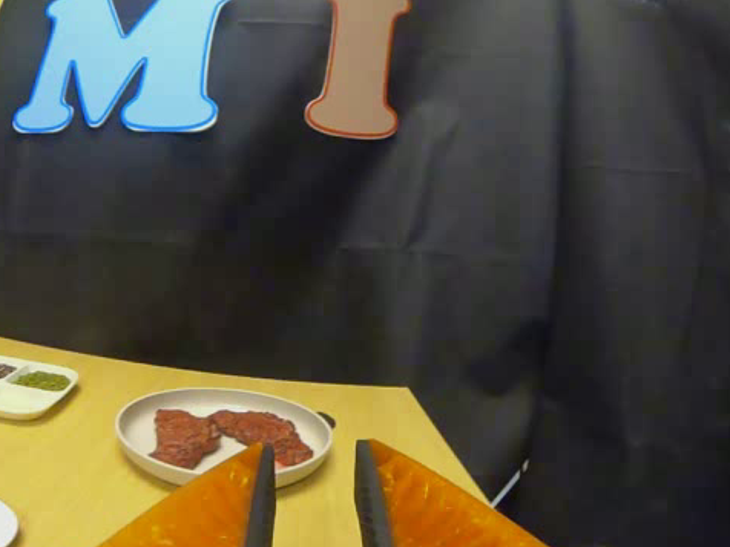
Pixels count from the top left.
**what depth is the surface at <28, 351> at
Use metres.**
The surface at <28, 351> sits about 0.595 metres away.

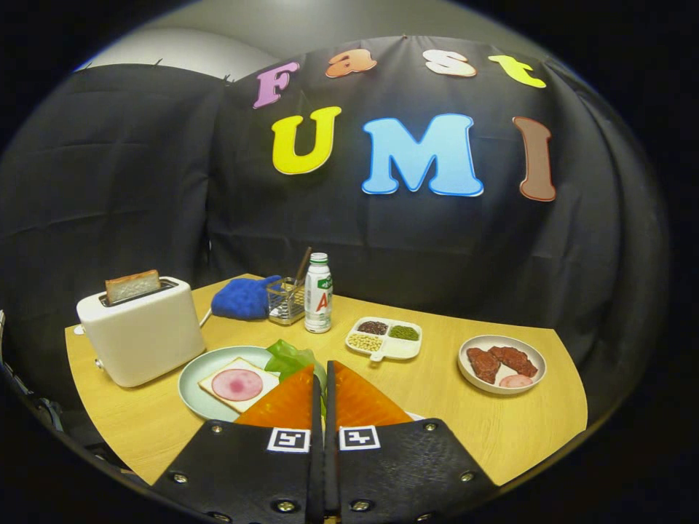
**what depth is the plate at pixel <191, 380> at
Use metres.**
The plate at pixel <191, 380> sits about 0.274 metres away.

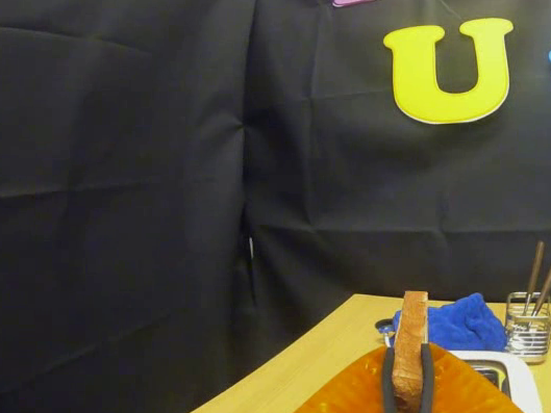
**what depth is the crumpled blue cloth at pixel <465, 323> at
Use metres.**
The crumpled blue cloth at pixel <465, 323> sits about 0.424 metres away.

